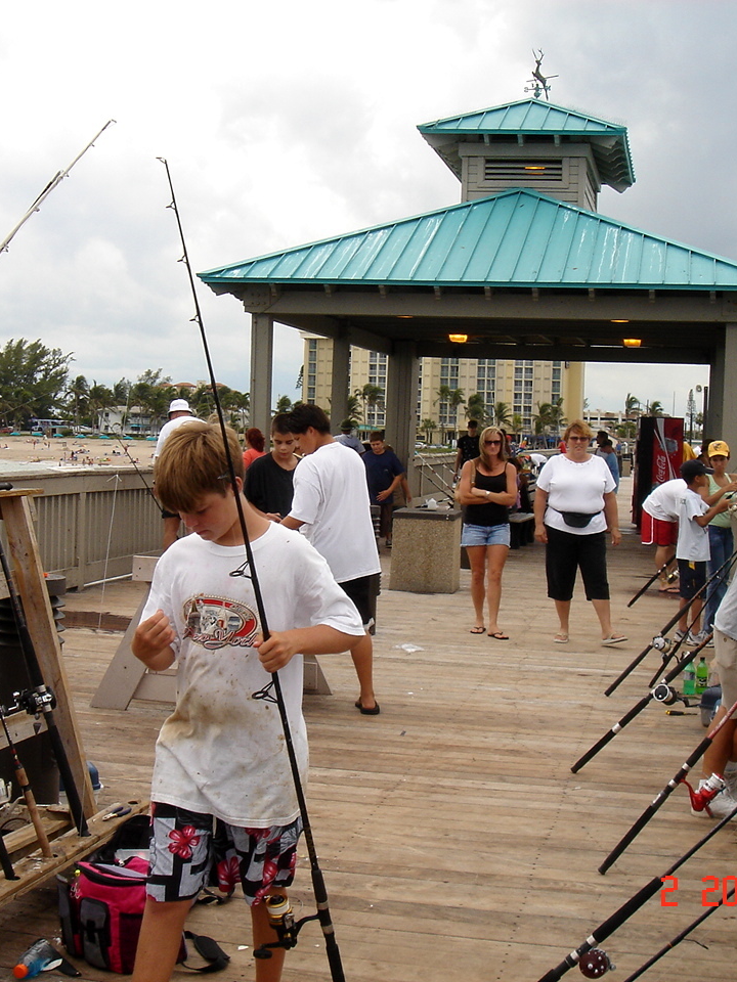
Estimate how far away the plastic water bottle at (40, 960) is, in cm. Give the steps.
Edge pixels: (16, 978), (51, 944)
Actual span ≈ 15.1 cm
Span in the image = √((51 - 16)² + (978 - 944)²) = 49 px
Focal length ≈ 1110 px
Depth = focal length · actual span / span in the image = 1110 · 15.1 / 49 = 342.1 cm
